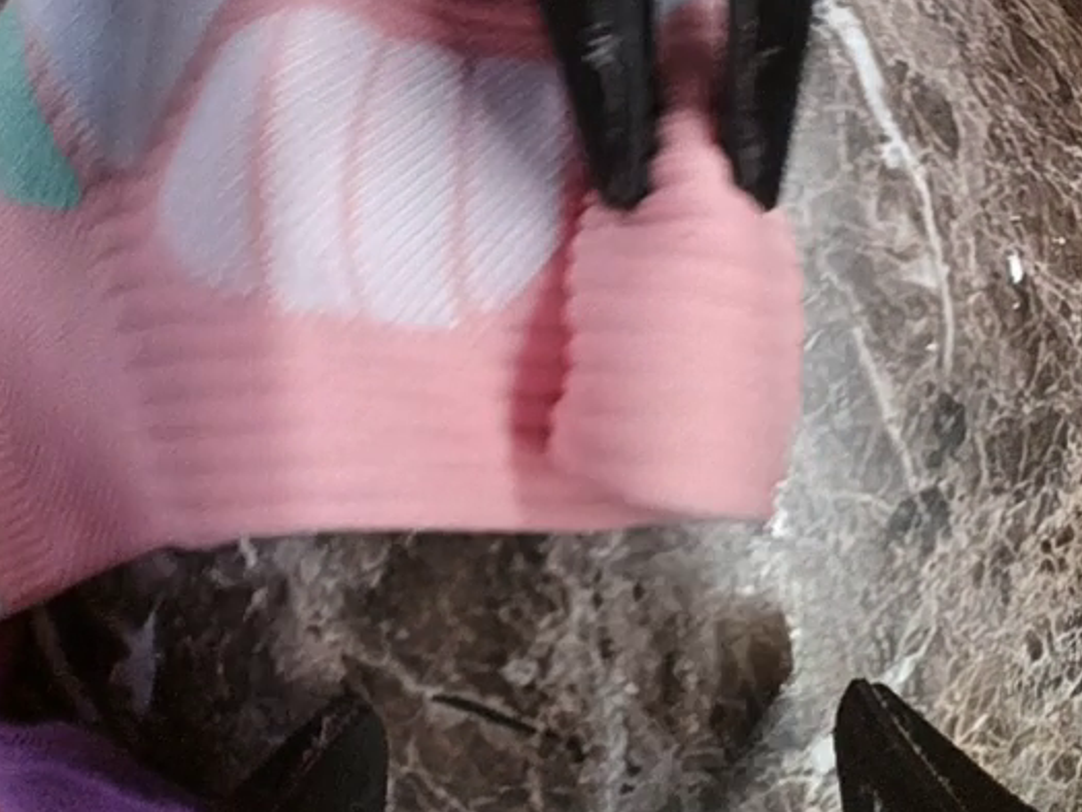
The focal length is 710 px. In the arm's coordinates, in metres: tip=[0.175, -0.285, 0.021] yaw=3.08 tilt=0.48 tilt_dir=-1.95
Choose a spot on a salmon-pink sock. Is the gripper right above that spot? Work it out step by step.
Salmon-pink sock: at (369, 355)
Where the gripper would land: (603, 703)
Error right in the picture ≈ -0.031 m
Error up in the picture ≈ 0.054 m
Picture right, in the arm's axes = (cos(yaw), sin(yaw)) = (cos(3.08), sin(3.08)) = (-0.998, 0.062)
Picture up, in the arm's axes = (-sin(yaw), cos(yaw)) = (-0.062, -0.998)
Move = error right · picture right + error up · picture up = -0.031 · (-0.998, 0.062) + 0.054 · (-0.062, -0.998) = (0.028, -0.056) m
New position = tip + move = (0.175, -0.285) + (0.028, -0.056) = (0.203, -0.341) m
Distance to move = √(0.028² + (-0.056)²) = 0.063 m
Lined up (within 0.02 m)? 0.063 ≥ 0.02, so no
